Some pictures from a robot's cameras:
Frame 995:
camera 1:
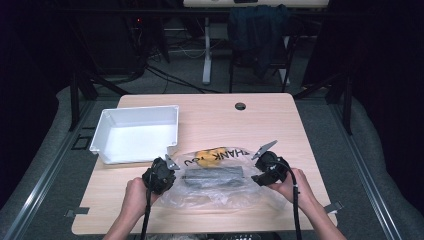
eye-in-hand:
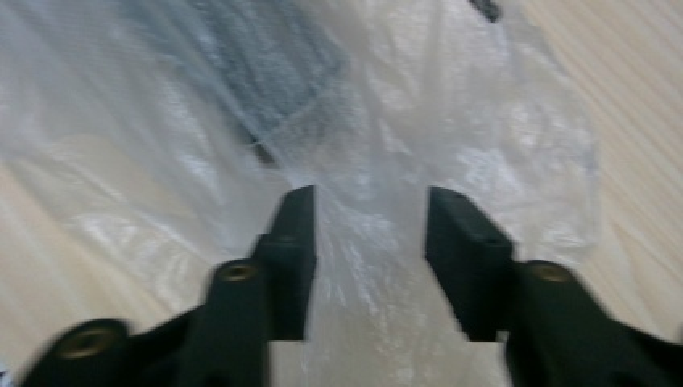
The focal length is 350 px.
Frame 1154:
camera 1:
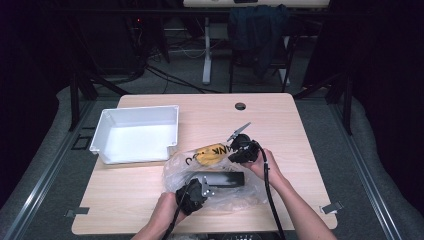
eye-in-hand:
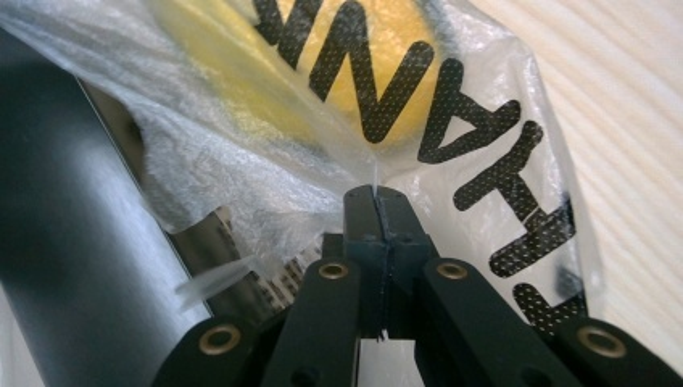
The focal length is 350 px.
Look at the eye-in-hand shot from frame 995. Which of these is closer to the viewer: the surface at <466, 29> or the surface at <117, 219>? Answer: surface at <117, 219>
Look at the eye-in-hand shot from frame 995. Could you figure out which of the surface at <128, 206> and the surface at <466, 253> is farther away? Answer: surface at <128, 206>
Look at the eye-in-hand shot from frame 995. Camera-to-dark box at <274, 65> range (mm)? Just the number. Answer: 175
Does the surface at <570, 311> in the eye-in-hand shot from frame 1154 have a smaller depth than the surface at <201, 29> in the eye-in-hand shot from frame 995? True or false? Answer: true
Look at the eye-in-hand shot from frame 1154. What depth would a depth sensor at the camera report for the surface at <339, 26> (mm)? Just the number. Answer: 162
